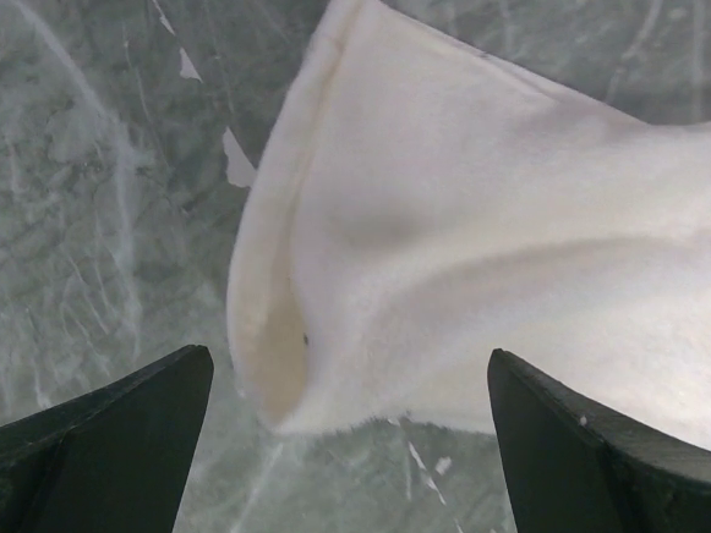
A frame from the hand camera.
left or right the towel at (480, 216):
Right
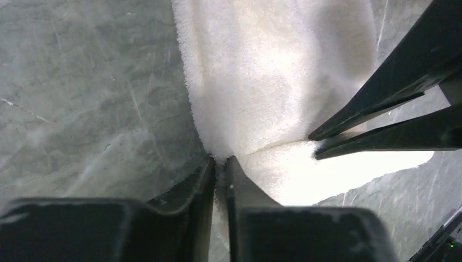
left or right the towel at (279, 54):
Right
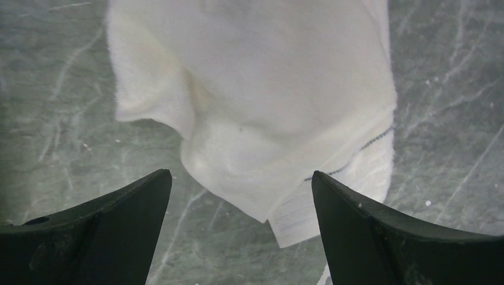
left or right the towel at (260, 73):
Right
